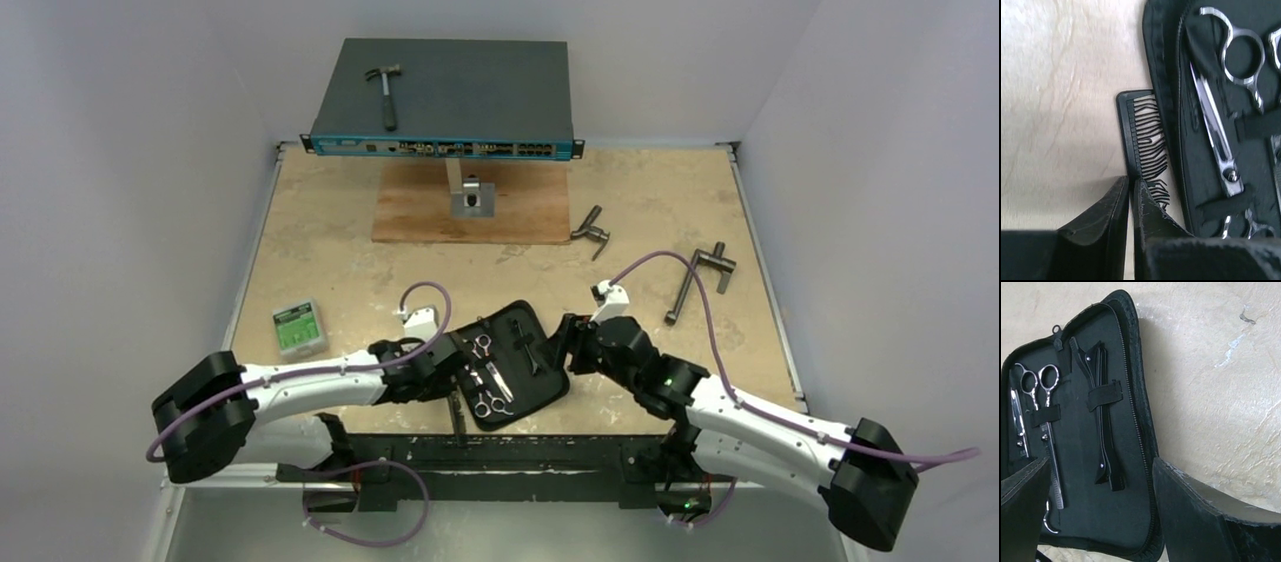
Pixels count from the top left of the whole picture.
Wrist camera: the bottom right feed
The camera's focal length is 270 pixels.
Quick sanity check: is the thin black hair clip at 1102,427 closer than 3 centimetres to the end effector tips?
[a] Yes [b] No
[b] No
